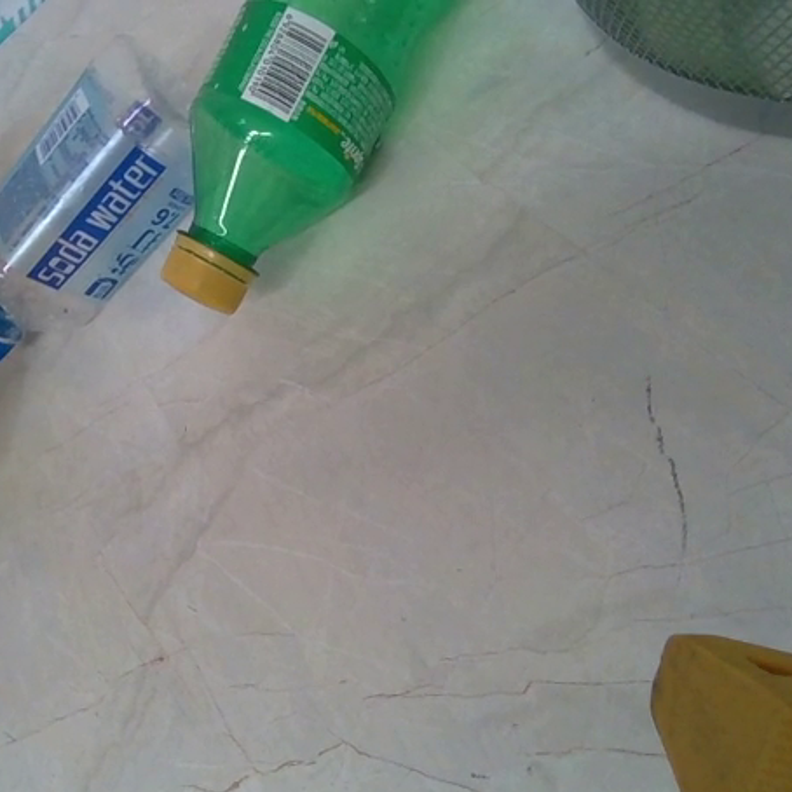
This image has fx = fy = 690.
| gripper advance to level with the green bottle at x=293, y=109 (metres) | 0.163 |
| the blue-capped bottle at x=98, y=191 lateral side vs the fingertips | left |
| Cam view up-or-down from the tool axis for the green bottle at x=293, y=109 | up |
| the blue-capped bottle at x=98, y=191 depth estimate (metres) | 0.271 |
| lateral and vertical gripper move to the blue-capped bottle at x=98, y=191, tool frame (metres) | left by 0.084, up by 0.035 |
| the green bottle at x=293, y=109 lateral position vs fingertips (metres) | left by 0.005 |
